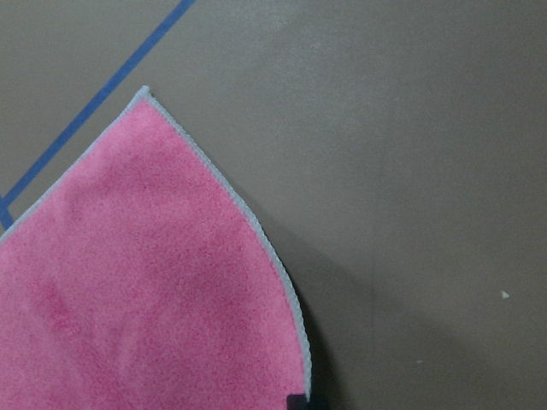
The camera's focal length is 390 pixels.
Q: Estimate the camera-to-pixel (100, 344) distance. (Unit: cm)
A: 24.3
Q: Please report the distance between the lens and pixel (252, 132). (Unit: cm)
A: 24.1
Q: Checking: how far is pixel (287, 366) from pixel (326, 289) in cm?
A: 4.4
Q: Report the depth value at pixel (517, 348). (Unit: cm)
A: 17.3
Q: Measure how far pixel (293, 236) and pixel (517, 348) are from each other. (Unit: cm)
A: 11.6
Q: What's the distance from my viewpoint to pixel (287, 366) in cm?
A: 20.1
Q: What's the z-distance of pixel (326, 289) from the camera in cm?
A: 20.7
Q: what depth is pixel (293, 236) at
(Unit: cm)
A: 21.9
